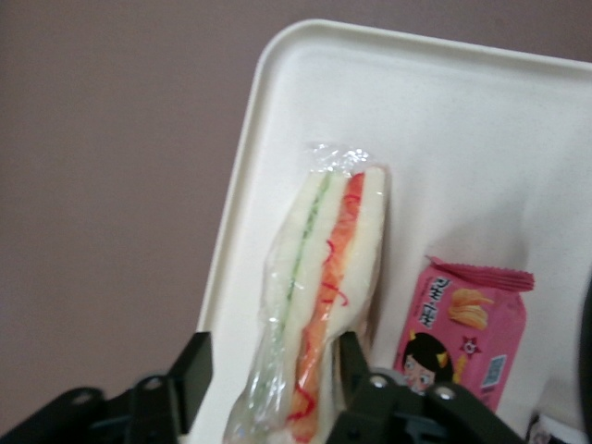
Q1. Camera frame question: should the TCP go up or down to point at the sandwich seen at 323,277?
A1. In the wrist camera image, pointing straight at the sandwich seen at 323,277 requires the gripper to move up.

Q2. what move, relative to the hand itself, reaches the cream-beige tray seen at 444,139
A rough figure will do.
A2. From the current fingertip position, the cream-beige tray seen at 444,139 is reached by moving 9 centimeters right, 9 centimeters up and 6 centimeters forward.

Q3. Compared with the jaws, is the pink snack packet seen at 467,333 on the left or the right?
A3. With respect to the fingers, the pink snack packet seen at 467,333 is located on the right.

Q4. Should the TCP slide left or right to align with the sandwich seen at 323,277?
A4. Compared with the jaws, the sandwich seen at 323,277 is off to the right.

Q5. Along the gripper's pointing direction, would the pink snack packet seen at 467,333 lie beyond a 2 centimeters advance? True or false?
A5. False.

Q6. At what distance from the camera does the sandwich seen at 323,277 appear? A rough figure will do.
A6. The sandwich seen at 323,277 has a depth from the camera of 16 centimeters.

